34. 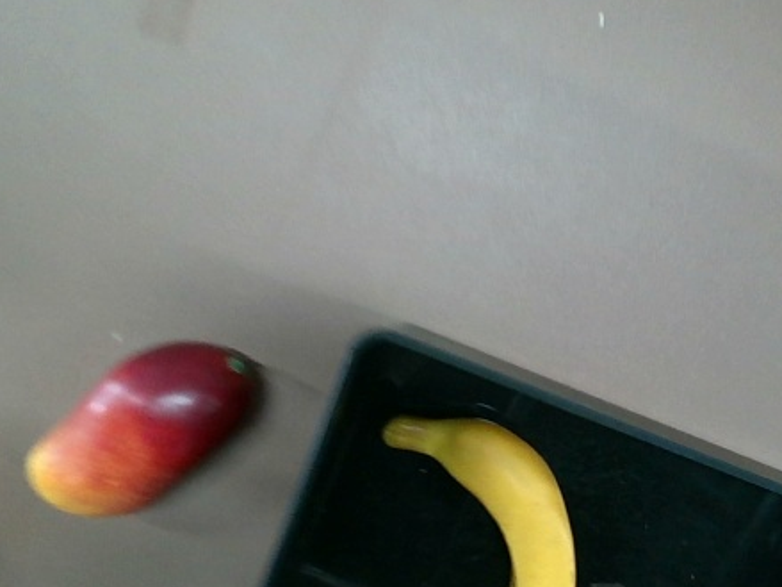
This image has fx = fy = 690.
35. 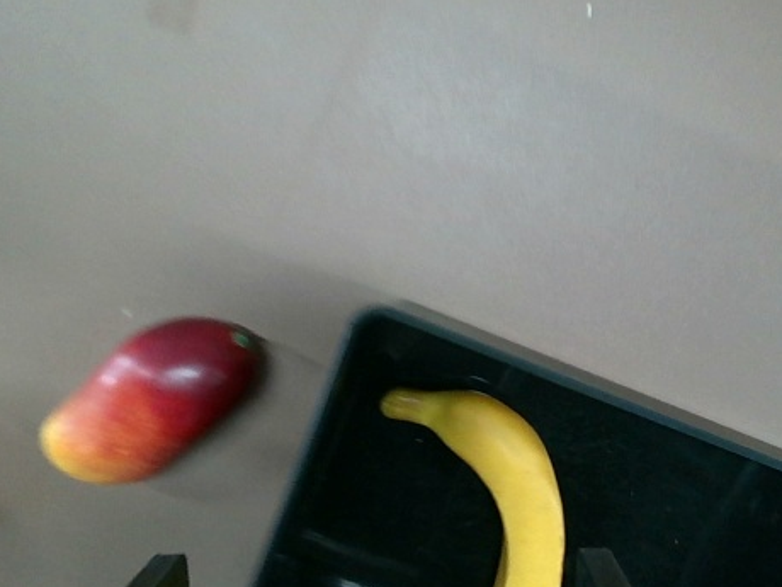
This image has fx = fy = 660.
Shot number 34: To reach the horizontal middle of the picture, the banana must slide left.
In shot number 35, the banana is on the right.
